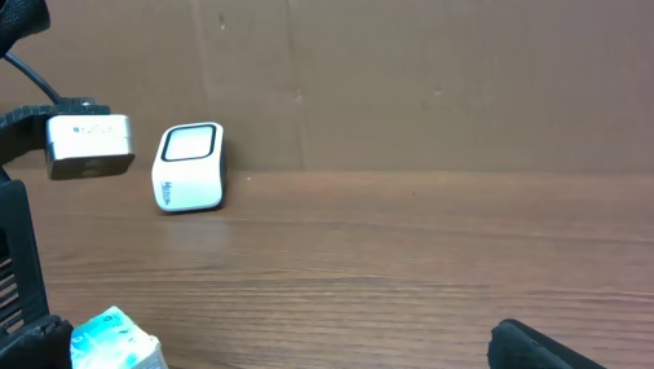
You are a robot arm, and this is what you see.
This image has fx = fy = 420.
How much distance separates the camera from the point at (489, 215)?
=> It's 49.8 cm away.
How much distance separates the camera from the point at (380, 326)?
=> It's 34.9 cm away.
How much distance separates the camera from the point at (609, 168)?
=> It's 57.6 cm away.
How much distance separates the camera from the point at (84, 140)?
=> It's 19.9 cm away.
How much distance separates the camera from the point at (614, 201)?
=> It's 51.0 cm away.
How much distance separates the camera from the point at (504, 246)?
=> It's 44.1 cm away.
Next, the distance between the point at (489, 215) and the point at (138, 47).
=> That's roughly 54.7 cm.
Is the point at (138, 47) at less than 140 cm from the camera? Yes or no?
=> yes
